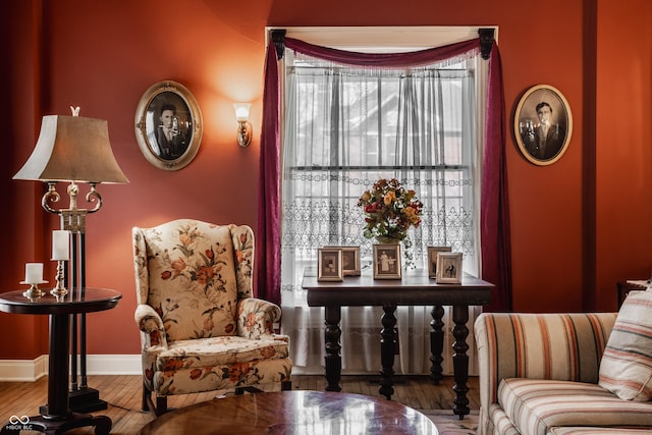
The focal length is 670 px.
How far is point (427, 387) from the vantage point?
14.7 feet

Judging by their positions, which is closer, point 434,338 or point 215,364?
point 215,364

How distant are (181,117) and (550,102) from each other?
103 inches

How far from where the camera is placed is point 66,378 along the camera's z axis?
11.3 feet

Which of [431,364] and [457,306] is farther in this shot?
[431,364]

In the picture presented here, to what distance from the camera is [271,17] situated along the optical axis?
187 inches

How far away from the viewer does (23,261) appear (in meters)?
4.59

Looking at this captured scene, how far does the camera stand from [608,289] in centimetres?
460

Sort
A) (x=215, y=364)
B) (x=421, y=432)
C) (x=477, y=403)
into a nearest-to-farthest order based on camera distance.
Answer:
(x=421, y=432) < (x=215, y=364) < (x=477, y=403)

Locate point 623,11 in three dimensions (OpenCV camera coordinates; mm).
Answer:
(2068, -1428, 4625)

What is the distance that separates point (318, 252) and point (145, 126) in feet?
5.49

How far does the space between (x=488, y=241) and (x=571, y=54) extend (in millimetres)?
1473

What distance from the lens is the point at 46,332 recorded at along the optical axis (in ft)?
15.5

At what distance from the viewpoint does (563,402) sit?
2.46 meters

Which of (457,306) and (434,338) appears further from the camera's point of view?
(434,338)

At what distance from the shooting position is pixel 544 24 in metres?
4.75

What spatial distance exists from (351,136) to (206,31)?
1282 millimetres

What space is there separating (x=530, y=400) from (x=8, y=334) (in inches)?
142

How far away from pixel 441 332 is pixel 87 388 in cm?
227

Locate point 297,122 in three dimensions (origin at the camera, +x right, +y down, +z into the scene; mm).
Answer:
(-201, -680, 4781)

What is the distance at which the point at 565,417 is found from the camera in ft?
7.66

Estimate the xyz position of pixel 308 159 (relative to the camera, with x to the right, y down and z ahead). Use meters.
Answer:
(-0.13, -0.42, 4.79)

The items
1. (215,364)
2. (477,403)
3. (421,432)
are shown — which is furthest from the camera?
(477,403)
